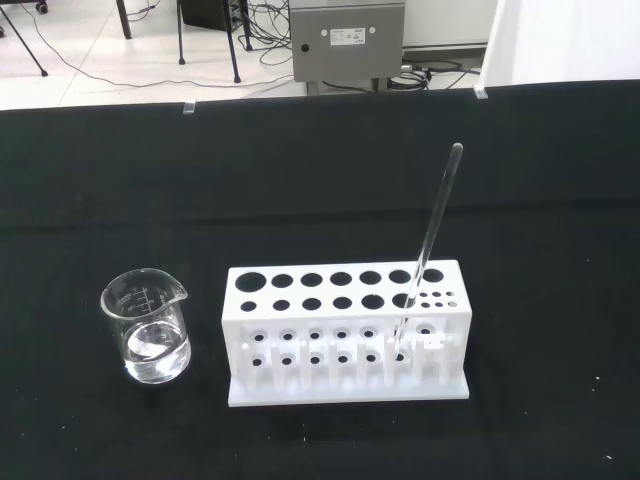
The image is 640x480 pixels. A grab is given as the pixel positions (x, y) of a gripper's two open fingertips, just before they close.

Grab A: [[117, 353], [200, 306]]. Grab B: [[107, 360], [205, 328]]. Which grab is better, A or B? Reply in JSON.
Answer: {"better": "A", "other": "slips"}

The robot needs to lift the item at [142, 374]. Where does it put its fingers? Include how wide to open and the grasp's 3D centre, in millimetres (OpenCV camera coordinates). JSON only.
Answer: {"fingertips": [[100, 329], [194, 298]], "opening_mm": 90, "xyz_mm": [-168, 70, 590]}

